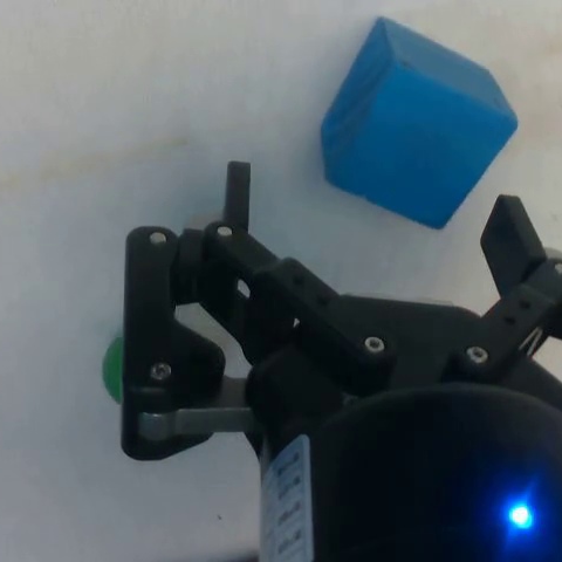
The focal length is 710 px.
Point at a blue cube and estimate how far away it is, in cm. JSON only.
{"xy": [419, 117], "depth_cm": 23.5}
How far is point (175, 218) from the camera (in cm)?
32.2
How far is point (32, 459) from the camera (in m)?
0.42
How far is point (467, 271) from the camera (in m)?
0.34
